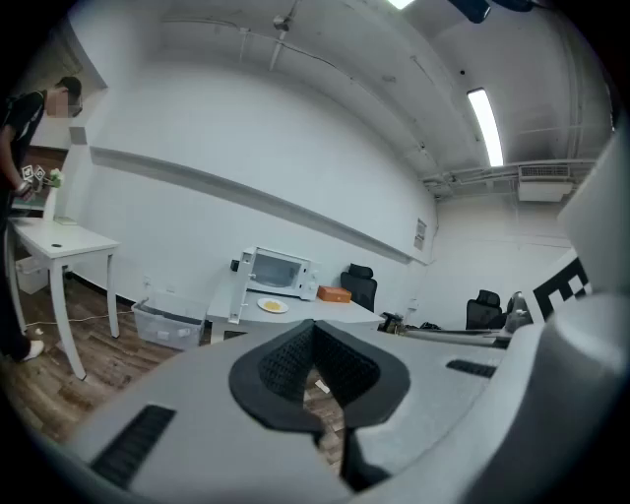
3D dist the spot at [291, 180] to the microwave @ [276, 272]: 92.0 cm
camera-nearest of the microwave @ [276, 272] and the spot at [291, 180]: The microwave @ [276, 272]
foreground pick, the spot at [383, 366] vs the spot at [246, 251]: The spot at [383, 366]
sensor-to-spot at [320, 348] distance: 9.5 cm
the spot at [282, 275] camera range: 113.4 cm
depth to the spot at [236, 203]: 132.4 cm
